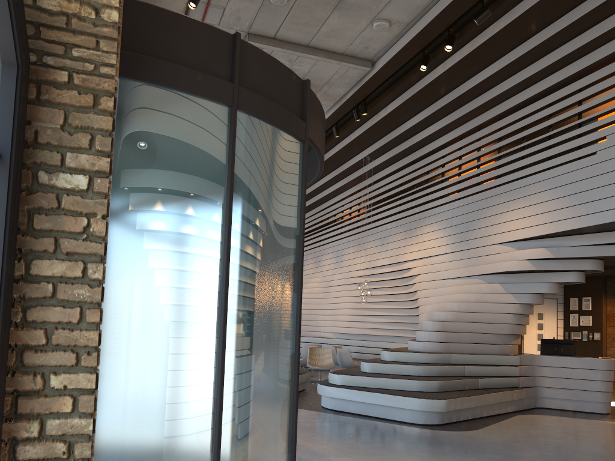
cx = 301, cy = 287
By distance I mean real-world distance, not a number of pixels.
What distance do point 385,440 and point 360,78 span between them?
701 cm

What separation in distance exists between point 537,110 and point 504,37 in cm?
149

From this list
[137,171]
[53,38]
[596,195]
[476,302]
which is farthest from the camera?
[476,302]

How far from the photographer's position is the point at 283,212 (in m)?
3.01

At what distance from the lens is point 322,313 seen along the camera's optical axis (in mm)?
17013

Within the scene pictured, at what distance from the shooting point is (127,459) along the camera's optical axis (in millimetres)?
2364

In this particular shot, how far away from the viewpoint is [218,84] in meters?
2.66

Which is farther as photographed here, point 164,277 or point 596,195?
point 596,195

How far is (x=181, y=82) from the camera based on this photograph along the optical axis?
2.54 meters

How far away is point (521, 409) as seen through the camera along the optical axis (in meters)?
8.79

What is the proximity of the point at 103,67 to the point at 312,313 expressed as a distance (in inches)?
604

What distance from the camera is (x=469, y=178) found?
10.6 metres

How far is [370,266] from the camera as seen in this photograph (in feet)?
46.6

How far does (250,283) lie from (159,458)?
961 mm

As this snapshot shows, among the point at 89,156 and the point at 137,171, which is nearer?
the point at 89,156

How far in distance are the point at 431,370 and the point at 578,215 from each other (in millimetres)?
3196

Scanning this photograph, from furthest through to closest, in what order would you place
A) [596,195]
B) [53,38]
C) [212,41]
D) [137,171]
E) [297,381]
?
[596,195] → [297,381] → [212,41] → [137,171] → [53,38]

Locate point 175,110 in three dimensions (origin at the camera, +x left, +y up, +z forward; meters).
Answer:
(0.60, 0.85, 2.54)

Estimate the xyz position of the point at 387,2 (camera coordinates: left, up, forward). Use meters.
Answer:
(-1.29, 4.27, 7.93)

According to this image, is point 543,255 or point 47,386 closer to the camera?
point 47,386

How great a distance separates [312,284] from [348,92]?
799cm

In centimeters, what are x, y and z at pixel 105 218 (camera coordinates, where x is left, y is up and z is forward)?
(78, 28, 210)

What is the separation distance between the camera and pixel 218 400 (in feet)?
8.54
